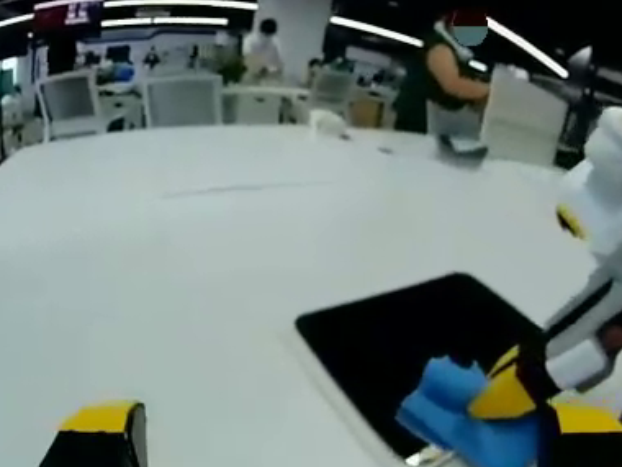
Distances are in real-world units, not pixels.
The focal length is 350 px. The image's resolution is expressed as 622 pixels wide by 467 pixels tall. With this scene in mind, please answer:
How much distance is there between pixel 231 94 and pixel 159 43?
3084 mm

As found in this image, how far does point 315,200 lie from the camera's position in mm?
543

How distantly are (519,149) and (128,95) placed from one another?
2637 mm

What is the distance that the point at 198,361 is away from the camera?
0.231m

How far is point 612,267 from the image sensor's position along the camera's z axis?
125 millimetres

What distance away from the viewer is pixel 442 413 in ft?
0.612

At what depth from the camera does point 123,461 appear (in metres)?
0.065

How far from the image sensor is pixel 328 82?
315.6cm

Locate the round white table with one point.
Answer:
(166, 279)

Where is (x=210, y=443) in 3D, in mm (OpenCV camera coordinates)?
(-62, 122, 173)

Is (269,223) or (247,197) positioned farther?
(247,197)

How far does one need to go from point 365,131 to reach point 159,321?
1.174 meters

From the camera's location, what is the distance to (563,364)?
132 mm

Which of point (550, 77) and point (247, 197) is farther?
point (550, 77)

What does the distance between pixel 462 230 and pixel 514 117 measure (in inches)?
40.97

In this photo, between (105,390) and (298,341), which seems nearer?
(105,390)

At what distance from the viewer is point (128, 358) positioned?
0.724 ft

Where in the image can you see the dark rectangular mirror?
[419,336]

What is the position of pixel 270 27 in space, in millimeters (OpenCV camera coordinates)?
(-538, -2601, 3825)
